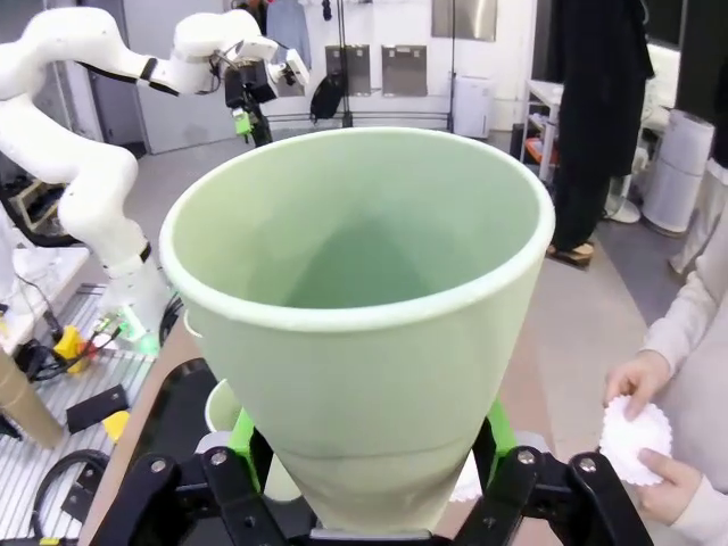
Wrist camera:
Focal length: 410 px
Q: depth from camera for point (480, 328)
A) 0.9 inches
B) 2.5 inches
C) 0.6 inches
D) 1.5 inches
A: B
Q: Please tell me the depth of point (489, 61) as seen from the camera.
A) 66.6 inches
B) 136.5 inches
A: B
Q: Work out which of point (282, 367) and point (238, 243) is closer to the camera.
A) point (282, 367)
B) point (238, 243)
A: A
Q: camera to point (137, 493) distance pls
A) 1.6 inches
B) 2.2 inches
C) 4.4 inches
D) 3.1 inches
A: D
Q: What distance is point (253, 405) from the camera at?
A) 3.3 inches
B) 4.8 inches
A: A
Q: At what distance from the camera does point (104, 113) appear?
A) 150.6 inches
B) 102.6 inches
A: A
